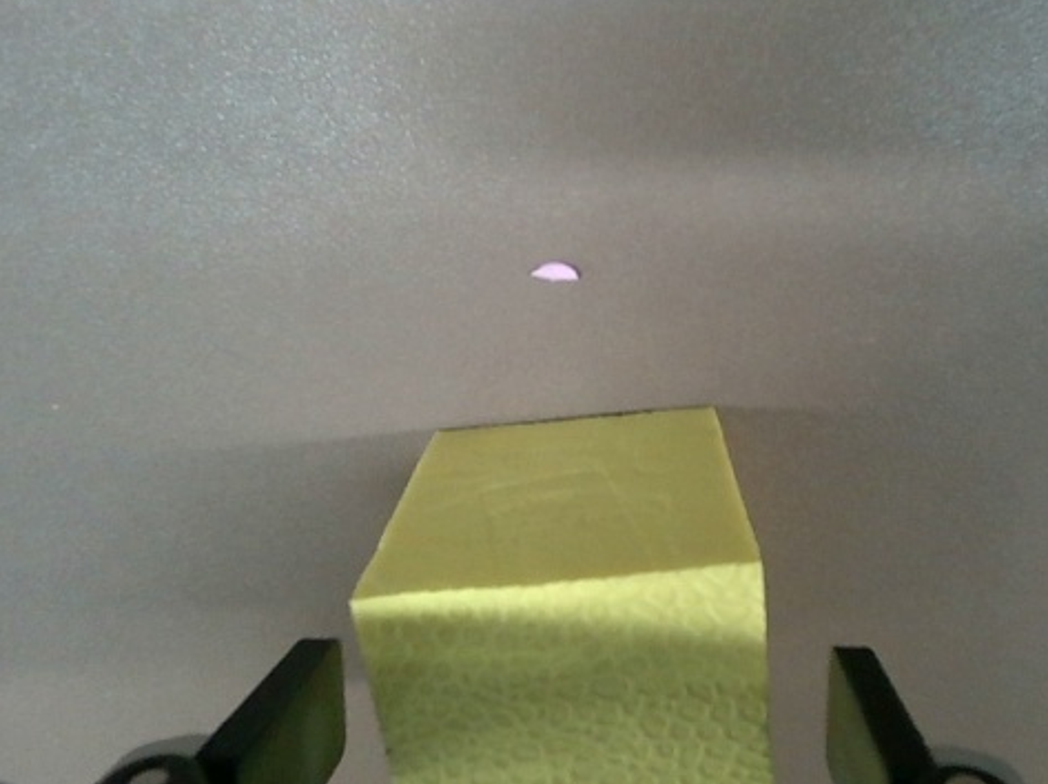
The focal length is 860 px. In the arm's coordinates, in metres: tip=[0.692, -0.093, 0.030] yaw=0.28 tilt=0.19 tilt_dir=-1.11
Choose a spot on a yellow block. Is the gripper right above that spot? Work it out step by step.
Yellow block: pixel (572, 698)
Going straight down, the gripper lands at: (586, 692)
Offset right in the picture ≈ 0.000 m
Offset up in the picture ≈ 0.022 m
Picture right, in the arm's axes = (cos(yaw), sin(yaw)) = (cos(0.28), sin(0.28)) = (0.961, 0.276)
Picture up, in the arm's axes = (-sin(yaw), cos(yaw)) = (-0.276, 0.961)
Move = offset right × picture right + offset up × picture up = 0.000 × (0.961, 0.276) + 0.022 × (-0.276, 0.961) = (-0.006, 0.021) m
Goal = tip + move = (0.692, -0.093) + (-0.006, 0.021) = (0.686, -0.072) m
Length of the move = √((-0.006)² + 0.021²) = 0.022 m
Lined up (within 0.02 m)? 0.022 ≥ 0.02, so no
